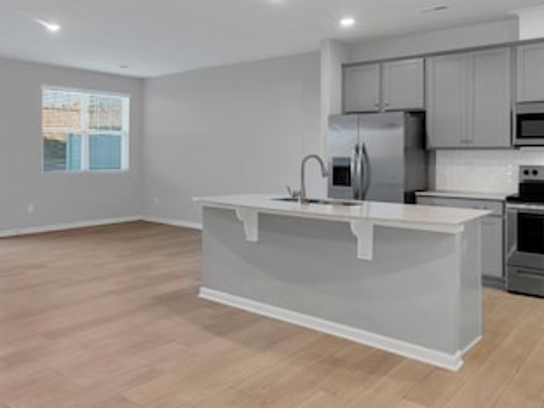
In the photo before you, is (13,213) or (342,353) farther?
(13,213)

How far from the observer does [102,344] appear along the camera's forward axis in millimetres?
3313

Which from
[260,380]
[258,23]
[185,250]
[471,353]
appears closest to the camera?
[260,380]

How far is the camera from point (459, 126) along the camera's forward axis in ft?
18.6

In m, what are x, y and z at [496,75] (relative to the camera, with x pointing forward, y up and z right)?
(5.43, 1.30, 2.16)

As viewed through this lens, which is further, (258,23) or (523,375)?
(258,23)

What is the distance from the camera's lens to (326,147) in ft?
20.4

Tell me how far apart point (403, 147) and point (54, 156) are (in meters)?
5.30

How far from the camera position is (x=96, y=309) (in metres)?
4.01

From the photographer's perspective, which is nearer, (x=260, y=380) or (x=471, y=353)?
(x=260, y=380)

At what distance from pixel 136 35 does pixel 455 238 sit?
13.7 feet

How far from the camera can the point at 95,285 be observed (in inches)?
185

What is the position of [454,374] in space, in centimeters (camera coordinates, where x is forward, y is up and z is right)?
(331, -96, 101)

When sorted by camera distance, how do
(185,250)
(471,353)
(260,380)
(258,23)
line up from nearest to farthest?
(260,380)
(471,353)
(258,23)
(185,250)

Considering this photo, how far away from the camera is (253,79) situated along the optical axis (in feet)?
25.1

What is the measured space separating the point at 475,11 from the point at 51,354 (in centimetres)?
478

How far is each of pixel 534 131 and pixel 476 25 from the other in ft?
4.16

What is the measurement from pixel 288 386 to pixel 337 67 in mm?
4357

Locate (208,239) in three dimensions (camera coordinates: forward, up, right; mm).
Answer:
(4395, -298, -566)

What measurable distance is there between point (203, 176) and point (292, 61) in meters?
2.40

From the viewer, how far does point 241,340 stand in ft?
11.6

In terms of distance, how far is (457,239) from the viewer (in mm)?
3289

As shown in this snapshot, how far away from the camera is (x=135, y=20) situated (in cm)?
500
